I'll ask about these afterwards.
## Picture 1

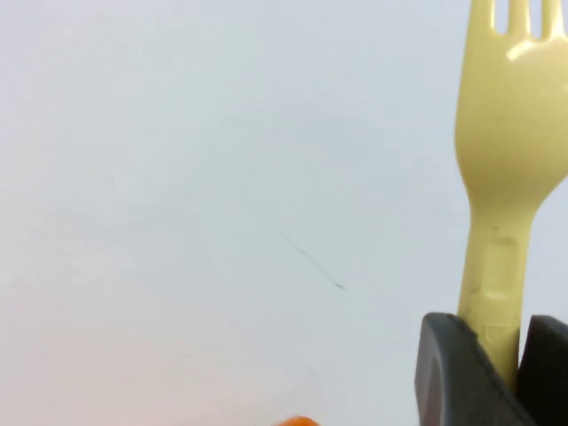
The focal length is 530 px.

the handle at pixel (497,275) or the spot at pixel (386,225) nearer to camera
I'd say the handle at pixel (497,275).
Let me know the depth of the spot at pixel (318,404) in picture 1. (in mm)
Maybe 392 mm.
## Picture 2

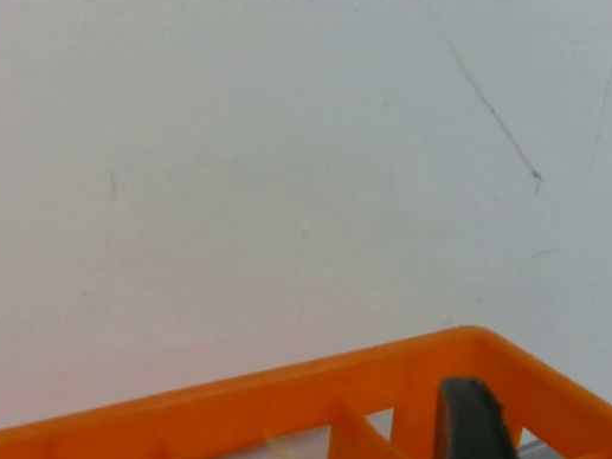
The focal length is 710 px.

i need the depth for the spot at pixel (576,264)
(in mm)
It's about 395 mm away.
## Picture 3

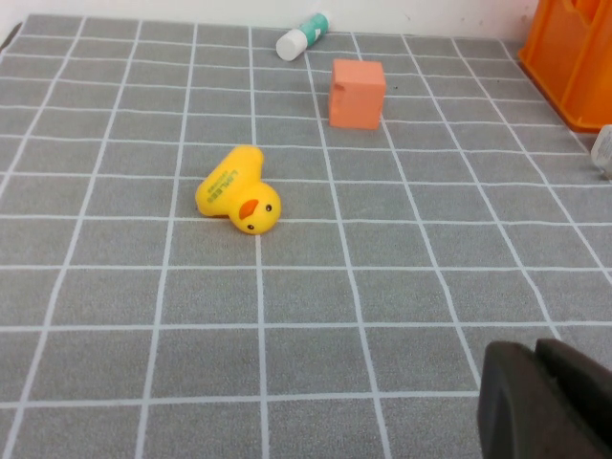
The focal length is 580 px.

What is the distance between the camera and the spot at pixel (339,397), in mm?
That's 254 mm.
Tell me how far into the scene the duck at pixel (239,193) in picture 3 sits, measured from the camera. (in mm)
Maybe 310 mm.
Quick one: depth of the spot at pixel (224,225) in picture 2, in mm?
Maybe 275 mm.
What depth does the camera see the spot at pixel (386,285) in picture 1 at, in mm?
Close to 404 mm.
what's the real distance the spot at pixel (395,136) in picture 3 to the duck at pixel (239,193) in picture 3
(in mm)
About 164 mm.
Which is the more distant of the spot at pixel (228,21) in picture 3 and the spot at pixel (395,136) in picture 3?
The more distant is the spot at pixel (228,21) in picture 3.
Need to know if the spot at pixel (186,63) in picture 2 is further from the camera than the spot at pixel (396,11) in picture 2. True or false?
False
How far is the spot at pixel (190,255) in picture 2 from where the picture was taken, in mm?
272 mm from the camera.
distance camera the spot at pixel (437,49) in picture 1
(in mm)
Depth: 398 mm.
